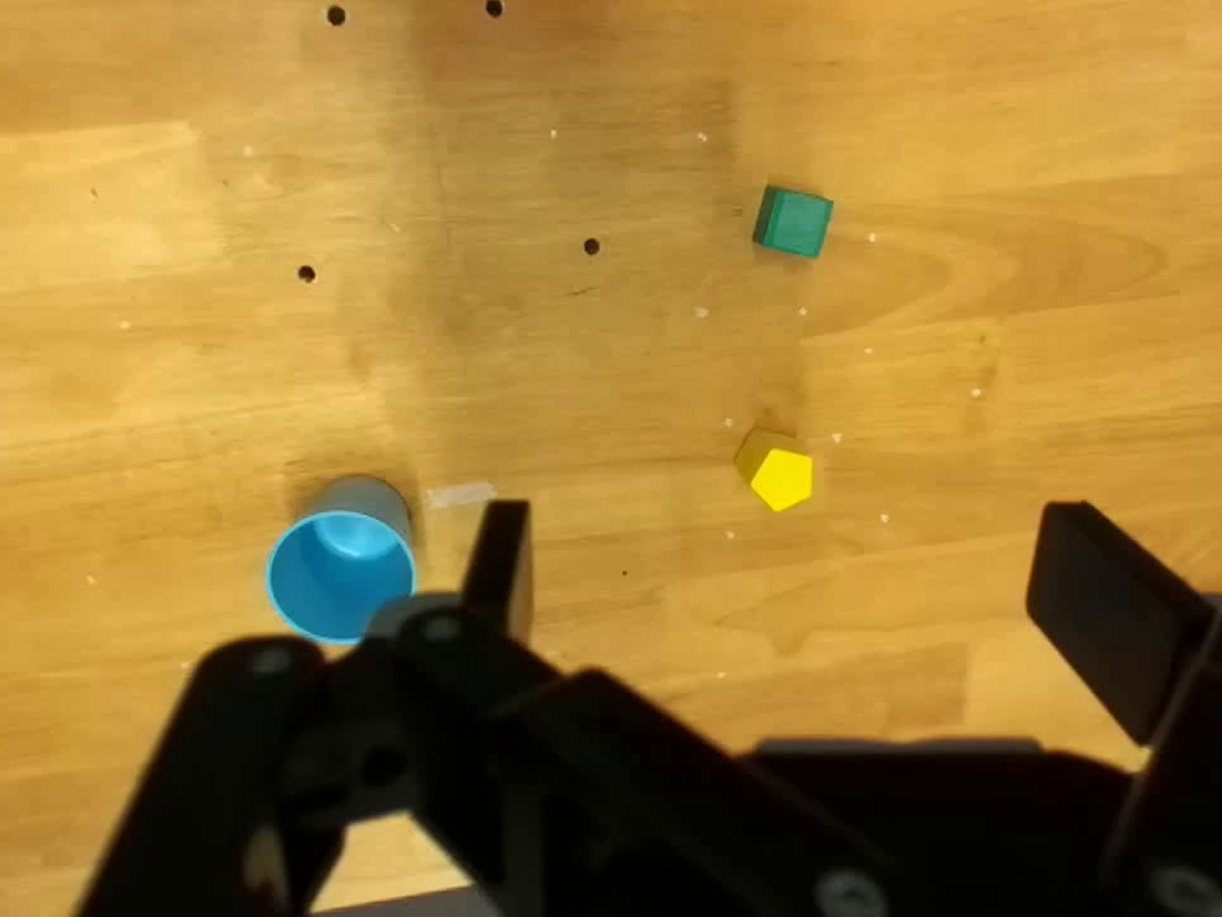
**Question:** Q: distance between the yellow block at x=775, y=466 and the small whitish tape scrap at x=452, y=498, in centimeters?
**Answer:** around 19.7 cm

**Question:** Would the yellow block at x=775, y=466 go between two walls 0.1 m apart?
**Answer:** yep

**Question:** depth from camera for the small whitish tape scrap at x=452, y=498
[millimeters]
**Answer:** around 571 mm

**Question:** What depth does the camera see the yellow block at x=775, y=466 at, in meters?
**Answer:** around 0.559 m

